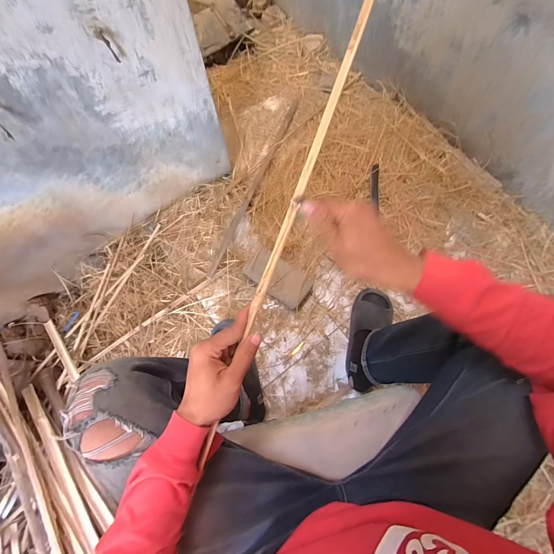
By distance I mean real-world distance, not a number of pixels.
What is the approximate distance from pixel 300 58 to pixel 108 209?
103.0cm

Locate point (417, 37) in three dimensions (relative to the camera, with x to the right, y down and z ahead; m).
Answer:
(0.468, -0.797, 0.961)

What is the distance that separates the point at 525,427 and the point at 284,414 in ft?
1.884

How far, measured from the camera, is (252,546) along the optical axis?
1.318ft

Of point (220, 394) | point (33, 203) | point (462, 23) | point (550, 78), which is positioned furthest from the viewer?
point (462, 23)

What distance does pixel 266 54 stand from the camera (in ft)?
4.115

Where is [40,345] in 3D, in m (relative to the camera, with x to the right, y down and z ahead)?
(-0.759, 0.220, 0.926)

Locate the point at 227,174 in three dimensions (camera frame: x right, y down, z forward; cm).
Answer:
(-17.8, -37.2, 104.4)

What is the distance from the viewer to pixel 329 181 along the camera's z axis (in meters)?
1.028

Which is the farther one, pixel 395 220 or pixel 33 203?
pixel 395 220

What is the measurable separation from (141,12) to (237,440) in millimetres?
833

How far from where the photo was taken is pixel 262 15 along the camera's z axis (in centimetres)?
133.4

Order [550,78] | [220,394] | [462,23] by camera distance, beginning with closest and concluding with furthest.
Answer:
[220,394] → [550,78] → [462,23]

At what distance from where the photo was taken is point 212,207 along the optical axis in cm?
100.9

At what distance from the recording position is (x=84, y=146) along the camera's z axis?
0.670m

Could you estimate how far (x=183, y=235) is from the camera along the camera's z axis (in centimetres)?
99.2

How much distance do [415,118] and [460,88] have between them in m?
0.165

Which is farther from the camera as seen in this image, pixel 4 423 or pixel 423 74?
pixel 423 74

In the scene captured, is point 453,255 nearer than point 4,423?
No

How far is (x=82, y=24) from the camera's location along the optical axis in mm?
508

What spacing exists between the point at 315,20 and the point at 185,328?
53.77 inches

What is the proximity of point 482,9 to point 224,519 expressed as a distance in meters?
1.302

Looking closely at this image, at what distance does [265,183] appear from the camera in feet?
3.423
